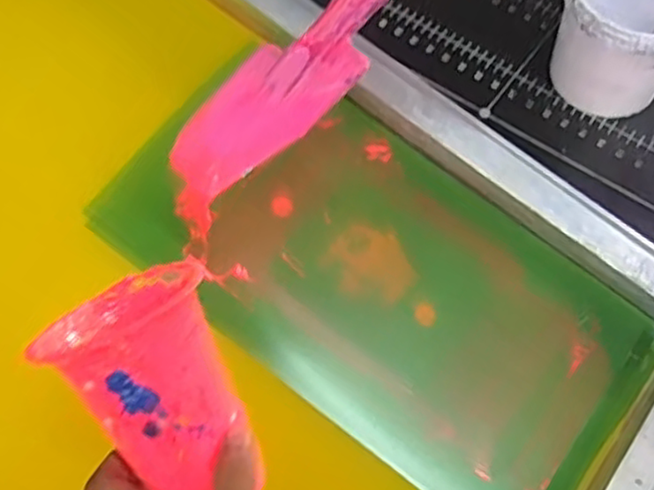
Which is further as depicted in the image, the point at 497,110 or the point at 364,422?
the point at 497,110

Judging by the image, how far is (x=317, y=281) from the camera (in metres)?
0.495

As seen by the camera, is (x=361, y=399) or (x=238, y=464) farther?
(x=361, y=399)

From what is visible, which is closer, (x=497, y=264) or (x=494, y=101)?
(x=497, y=264)

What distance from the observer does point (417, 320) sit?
0.491m

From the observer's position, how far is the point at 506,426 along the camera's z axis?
470mm

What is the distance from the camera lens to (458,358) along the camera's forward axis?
0.487m

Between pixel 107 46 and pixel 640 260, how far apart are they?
1.405ft

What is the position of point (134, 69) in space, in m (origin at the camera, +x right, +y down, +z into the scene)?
(-0.149, -0.136, 0.561)

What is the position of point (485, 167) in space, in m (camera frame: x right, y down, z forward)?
(0.116, -0.056, 0.508)

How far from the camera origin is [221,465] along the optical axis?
0.343 m

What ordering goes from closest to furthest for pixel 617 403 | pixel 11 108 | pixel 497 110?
1. pixel 617 403
2. pixel 11 108
3. pixel 497 110

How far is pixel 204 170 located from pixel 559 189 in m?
0.255

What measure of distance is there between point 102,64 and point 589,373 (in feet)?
1.407

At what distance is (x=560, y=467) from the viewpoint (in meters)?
0.459

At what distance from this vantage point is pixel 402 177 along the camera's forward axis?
0.525 meters

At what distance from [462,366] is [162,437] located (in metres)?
0.228

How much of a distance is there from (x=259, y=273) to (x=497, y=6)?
1.424ft

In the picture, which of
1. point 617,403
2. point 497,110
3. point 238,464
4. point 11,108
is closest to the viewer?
point 238,464

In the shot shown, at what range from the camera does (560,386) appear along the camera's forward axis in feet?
1.564

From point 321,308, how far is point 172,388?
0.572 feet

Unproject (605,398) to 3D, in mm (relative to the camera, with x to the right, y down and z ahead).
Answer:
(193, 106, 474)

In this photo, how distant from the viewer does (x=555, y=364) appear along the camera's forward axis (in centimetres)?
48.1
